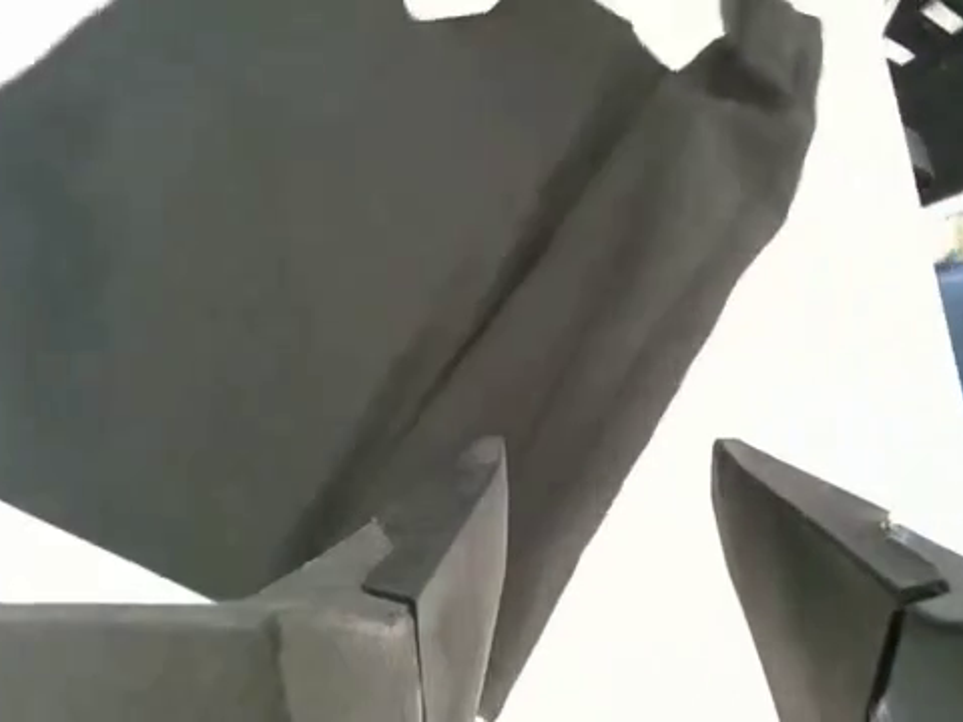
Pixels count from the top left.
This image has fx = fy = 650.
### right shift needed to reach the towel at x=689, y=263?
yes

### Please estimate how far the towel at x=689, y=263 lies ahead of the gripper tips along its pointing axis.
12.9 cm

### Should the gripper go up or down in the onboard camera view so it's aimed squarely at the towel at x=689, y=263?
up

